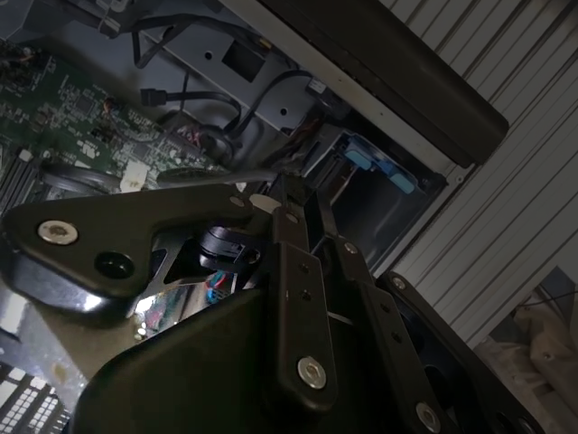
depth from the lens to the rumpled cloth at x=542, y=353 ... 69.8 cm.
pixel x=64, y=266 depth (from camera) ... 6.2 cm.
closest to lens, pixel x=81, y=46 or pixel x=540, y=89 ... Pixel x=81, y=46.
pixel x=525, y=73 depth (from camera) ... 35.2 cm.
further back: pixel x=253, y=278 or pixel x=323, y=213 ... Pixel x=323, y=213.
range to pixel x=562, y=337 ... 71.4 cm.
